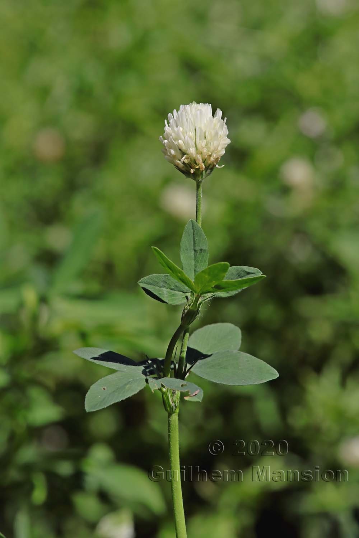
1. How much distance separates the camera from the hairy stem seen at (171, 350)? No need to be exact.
It's roughly 214 mm from the lens.
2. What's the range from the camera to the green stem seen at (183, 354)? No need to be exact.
222 mm or so.
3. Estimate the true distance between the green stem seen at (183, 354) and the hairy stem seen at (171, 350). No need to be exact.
About 9 mm.
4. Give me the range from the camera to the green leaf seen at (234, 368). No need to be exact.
Looks like 226 mm.
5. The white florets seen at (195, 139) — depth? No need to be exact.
I'd estimate 227 mm.
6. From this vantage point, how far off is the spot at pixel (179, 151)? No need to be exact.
I'd say 228 mm.
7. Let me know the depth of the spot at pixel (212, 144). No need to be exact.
About 227 mm from the camera.
